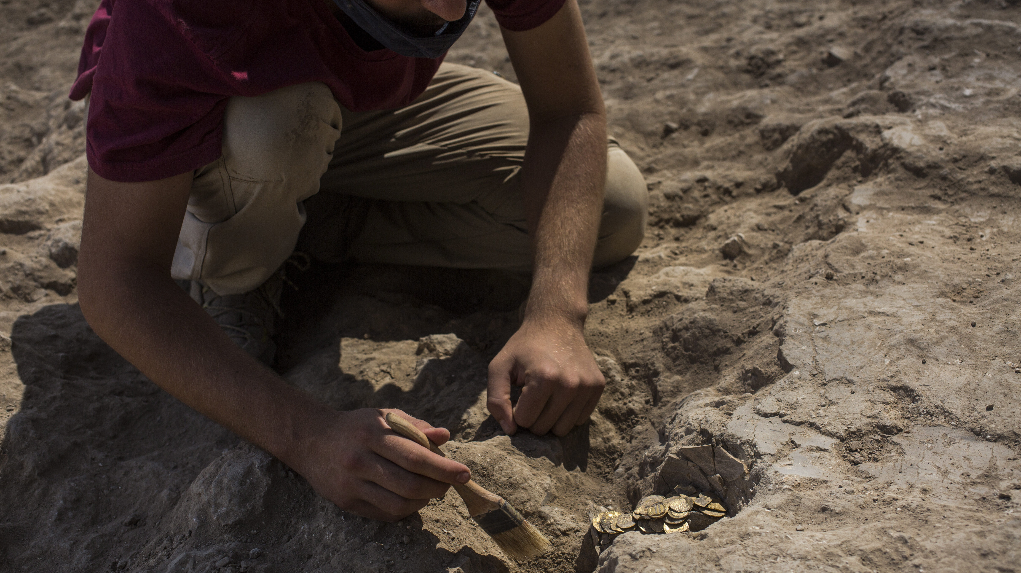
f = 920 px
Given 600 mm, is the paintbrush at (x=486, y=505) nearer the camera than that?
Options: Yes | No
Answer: No
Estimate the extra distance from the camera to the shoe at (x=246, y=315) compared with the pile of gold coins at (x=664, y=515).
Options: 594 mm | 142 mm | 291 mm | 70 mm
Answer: 291 mm
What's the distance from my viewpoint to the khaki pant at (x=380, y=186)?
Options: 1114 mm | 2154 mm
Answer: 1114 mm
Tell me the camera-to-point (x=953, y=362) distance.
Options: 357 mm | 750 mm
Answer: 750 mm
